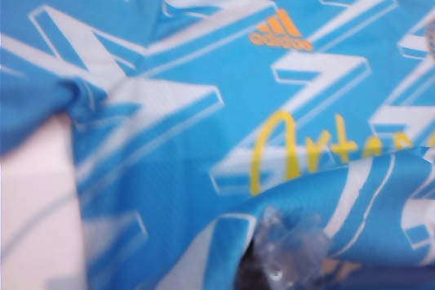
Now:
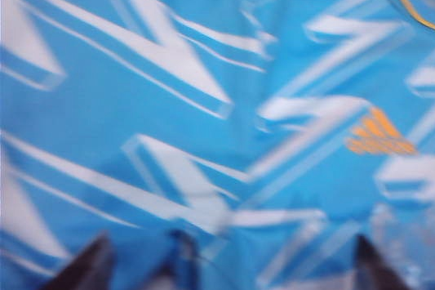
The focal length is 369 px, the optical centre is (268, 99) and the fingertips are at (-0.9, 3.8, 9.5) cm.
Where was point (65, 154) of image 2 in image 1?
out of view
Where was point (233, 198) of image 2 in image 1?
[130, 67]
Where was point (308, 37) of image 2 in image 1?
out of view
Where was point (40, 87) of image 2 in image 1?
out of view
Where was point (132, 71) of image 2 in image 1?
out of view
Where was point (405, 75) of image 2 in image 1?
out of view
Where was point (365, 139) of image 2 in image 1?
[266, 34]
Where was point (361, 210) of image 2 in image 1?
[254, 90]
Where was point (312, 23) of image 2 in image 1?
out of view
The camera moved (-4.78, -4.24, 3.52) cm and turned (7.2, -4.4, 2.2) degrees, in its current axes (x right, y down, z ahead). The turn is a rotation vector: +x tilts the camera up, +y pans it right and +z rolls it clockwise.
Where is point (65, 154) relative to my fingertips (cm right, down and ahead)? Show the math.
Same point in image 1: out of view, so can't triangulate
Depth by eye ~ 18.2 cm
Right of the camera = (x - centre x) * depth / focal length = (65 - 268) * 18.2 / 369 = -10.0 cm
Down from the camera = (y - centre y) * depth / focal length = (154 - 99) * 18.2 / 369 = 2.7 cm
From the fingertips = (right, down, depth) - fingertips = (-10.0, 2.7, 18.2) - (-0.9, 3.8, 9.5) = (-9.1, -1.1, 8.7) cm
Between the fingers? no
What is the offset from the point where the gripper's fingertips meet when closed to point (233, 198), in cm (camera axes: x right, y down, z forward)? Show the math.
Same point in image 1: (130, 67)
Lens distortion: small
With the camera's turn undone = (130, 67) rotated by (-7.2, 4.4, -2.2) degrees = (162, 118)
Shift in y = 118 - 198 = -80 px
Pixels from centre = 118 - 99 = 19 px
Depth = (focal length * move down - pixels from centre * move ahead) / shift = (369 * (-4.24) - 19 * 3.52) / (-80) = (-1564.56 - 66.88) / (-80) = -1631.44 / (-80) = 20.4 cm
Right of the camera = (x - centre x) * depth / focal length = (233 - 268) * 20.4 / 369 = -1.9 cm
Down from the camera = (y - centre y) * depth / focal length = (198 - 99) * 20.4 / 369 = 5.5 cm
From the fingertips = (right, down, depth) - fingertips = (-1.9, 5.5, 20.4) - (-0.9, 3.8, 9.5) = (-1.0, 1.7, 10.9) cm
Between the fingers? no
